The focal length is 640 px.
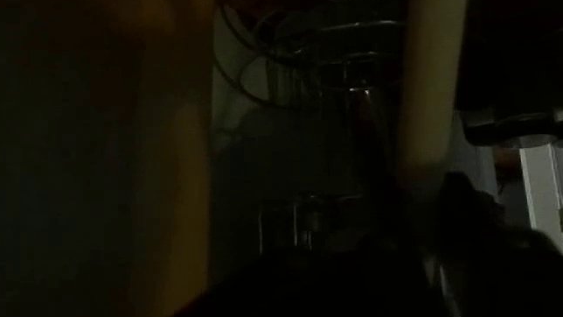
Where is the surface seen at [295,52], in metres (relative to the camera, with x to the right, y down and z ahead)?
(0.010, -0.073, 0.438)

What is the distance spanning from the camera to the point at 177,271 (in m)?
0.25

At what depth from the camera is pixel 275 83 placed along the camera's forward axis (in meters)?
0.52

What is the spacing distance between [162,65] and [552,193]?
54.47 inches

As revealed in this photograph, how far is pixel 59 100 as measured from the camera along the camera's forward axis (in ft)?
0.75

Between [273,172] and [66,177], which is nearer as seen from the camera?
[66,177]

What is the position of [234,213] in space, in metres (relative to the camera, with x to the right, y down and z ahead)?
(-0.033, 0.038, 0.457)

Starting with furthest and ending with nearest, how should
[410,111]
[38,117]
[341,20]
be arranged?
[341,20], [38,117], [410,111]

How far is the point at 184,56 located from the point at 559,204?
1372 mm

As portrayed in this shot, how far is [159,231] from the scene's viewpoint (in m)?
0.25

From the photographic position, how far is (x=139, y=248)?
9.57 inches

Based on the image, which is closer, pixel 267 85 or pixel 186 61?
pixel 186 61

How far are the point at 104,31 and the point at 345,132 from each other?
318mm

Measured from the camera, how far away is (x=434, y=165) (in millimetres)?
151

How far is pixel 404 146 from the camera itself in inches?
5.92

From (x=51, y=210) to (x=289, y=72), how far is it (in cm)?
33.8

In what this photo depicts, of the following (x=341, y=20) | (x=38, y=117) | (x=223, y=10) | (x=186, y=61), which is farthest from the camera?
(x=223, y=10)

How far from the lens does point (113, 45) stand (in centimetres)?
25.0

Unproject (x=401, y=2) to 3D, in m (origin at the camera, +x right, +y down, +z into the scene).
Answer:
(0.073, -0.095, 0.384)

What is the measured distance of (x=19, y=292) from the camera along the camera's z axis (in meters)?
0.21

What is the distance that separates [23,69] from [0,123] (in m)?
0.02

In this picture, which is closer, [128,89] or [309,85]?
[128,89]
